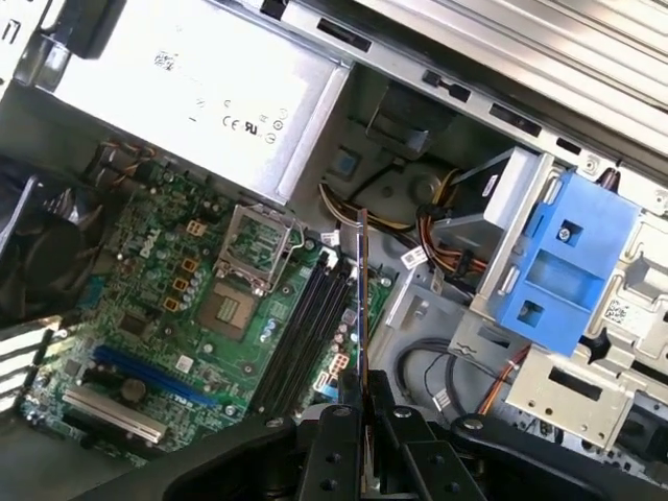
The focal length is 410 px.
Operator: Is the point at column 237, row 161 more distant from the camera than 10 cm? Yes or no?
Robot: yes
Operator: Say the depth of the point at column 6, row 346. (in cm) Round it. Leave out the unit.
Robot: 30
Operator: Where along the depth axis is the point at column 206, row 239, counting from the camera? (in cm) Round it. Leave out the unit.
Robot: 35
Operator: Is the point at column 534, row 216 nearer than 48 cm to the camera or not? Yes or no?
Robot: yes
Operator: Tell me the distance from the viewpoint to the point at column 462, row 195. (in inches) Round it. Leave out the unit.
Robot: 10
